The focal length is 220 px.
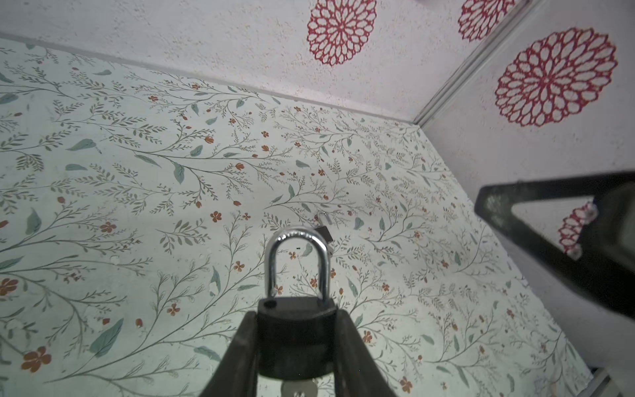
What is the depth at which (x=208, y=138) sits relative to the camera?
0.41m

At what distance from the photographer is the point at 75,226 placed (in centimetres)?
26.4

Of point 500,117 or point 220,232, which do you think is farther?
point 500,117

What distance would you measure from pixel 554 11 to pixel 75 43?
42.27 inches

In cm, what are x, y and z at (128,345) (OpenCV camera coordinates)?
(-17.4, 14.3, 22.8)

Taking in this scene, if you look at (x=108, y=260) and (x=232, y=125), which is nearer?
(x=108, y=260)

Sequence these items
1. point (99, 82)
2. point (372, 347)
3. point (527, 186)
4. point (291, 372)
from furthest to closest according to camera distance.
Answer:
point (99, 82)
point (372, 347)
point (527, 186)
point (291, 372)

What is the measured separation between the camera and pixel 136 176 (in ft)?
1.06

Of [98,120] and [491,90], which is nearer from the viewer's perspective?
[98,120]

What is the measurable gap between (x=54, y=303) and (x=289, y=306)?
0.28m

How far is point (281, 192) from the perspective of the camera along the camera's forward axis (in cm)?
40.7

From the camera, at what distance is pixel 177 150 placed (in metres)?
0.37

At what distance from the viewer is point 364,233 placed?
0.43 metres

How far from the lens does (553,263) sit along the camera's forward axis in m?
0.11

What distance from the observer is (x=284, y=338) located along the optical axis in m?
0.08

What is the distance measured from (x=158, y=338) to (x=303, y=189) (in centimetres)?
29.5

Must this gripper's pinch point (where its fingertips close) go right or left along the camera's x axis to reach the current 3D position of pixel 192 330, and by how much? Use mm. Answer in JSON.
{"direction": "left", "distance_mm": 120}

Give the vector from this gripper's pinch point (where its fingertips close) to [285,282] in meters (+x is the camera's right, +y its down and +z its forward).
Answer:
(-0.019, 0.065, 0.228)

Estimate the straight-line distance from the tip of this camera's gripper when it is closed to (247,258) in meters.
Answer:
0.24

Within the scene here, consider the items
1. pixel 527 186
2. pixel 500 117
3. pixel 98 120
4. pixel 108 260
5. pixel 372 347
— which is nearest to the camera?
pixel 527 186

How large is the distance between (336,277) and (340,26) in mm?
532

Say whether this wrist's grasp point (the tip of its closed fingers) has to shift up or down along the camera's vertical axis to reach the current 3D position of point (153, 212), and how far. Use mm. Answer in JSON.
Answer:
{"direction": "up", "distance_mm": 30}

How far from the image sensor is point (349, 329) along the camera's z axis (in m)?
0.08

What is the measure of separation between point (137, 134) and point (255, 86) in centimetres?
32.1

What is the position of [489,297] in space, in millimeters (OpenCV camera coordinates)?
(400, 197, 464)

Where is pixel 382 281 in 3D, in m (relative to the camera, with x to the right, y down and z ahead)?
(0.145, 0.138, 0.385)

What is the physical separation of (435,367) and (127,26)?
77.3 centimetres
